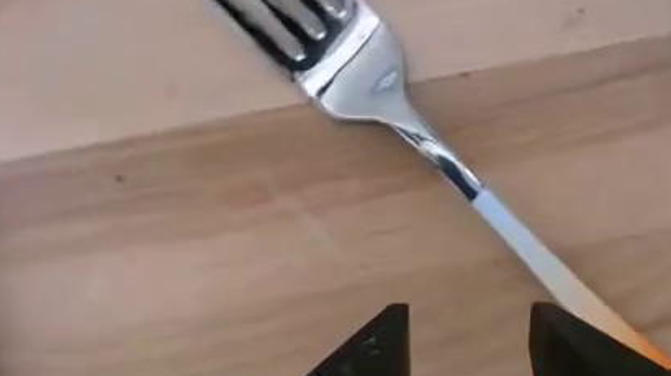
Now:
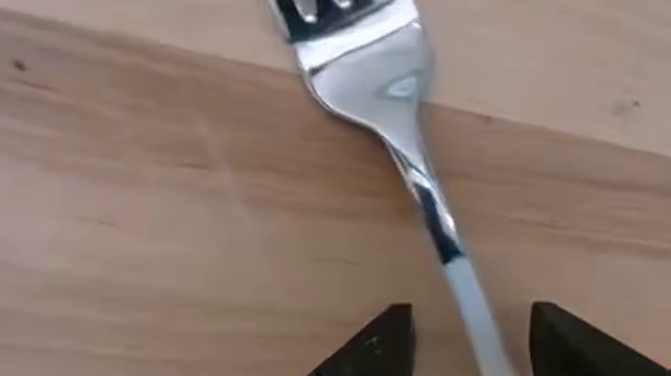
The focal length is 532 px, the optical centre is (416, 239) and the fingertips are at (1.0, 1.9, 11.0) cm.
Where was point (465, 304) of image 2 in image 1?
[505, 227]
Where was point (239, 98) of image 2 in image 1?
[275, 137]
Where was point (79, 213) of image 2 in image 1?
[199, 265]
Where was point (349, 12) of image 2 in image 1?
[327, 39]
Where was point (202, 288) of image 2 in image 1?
[303, 288]
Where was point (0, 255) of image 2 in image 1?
[162, 314]
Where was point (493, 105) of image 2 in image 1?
[466, 62]
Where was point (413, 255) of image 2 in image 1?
[449, 203]
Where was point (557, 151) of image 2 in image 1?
[531, 76]
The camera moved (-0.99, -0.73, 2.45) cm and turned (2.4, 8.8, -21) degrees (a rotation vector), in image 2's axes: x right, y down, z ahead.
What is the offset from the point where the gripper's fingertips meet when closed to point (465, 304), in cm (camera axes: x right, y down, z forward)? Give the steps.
In image 1: (505, 227)
Lens distortion: small
Without the rotation = (505, 227) rotated by (-2.4, -8.8, 21) degrees = (419, 266)
Disparity in x = 419 − 465 = -46 px
Pixels from centre = 419 − 416 = 3 px
Depth = (focal length × move right − pixels from centre × move ahead) / disparity = (532 × (-0.99) − 3 × 2.45) / (-46) = (-526.68 − 7.35) / (-46) = -534.03 / (-46) = 11.6 cm
Right of the camera = (x − centre x) × depth / focal length = (465 − 416) × 11.6 / 532 = 1.1 cm
Down from the camera = (y − centre y) × depth / focal length = (304 − 239) × 11.6 / 532 = 1.4 cm
From the fingertips = (right, down, depth) − fingertips = (1.1, 1.4, 11.6) − (1.0, 1.9, 11.0) = (0.1, -0.5, 0.6) cm
Between the fingers? maybe
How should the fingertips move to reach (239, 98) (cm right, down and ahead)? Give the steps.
In image 1: (275, 137)
Lens distortion: small
Without the rotation = (275, 137) rotated by (-2.4, -8.8, 21) degrees = (232, 95)
Disparity in x = 232 − 239 = -7 px, too small to triangulate
Depth ≈ 10.8 cm
Right of the camera = (x − centre x) × depth / focal length = (239 − 416) × 10.8 / 532 = -3.6 cm
Down from the camera = (y − centre y) × depth / focal length = (98 − 239) × 10.8 / 532 = -2.9 cm
From the fingertips = (right, down, depth) − fingertips = (-3.6, -2.9, 10.8) − (1.0, 1.9, 11.0) = (-4.6, -4.8, -0.2) cm
Between the fingers? no
